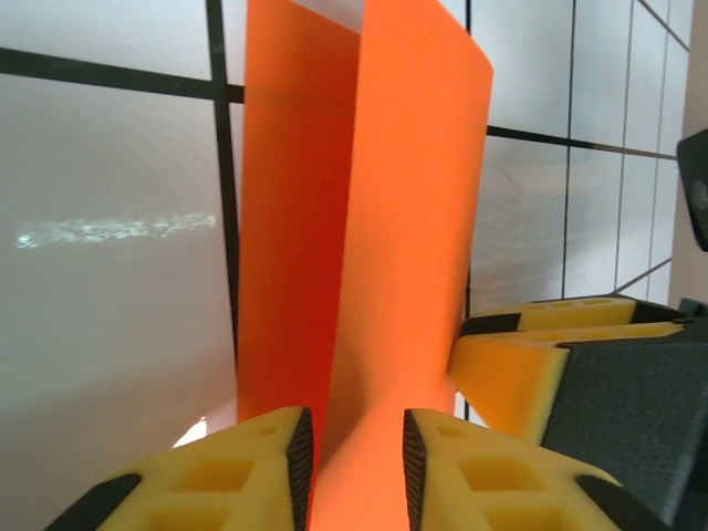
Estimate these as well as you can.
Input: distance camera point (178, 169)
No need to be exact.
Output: 89 mm
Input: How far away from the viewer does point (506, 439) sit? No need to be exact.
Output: 75 mm
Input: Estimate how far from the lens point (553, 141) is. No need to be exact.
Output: 216 mm
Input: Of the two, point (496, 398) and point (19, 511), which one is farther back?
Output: point (496, 398)
